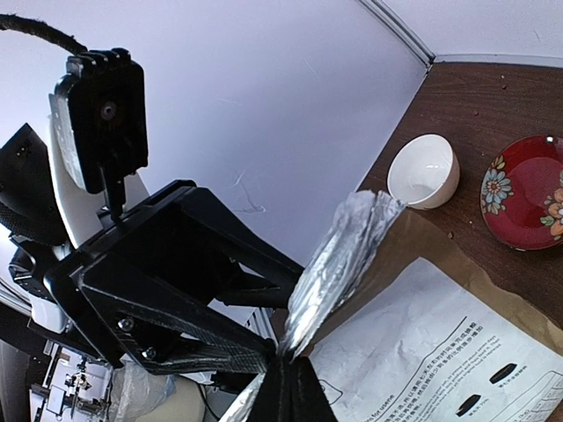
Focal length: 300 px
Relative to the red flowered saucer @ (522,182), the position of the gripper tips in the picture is lower.
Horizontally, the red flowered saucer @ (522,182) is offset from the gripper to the right.
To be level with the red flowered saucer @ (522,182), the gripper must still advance 22.3 cm.
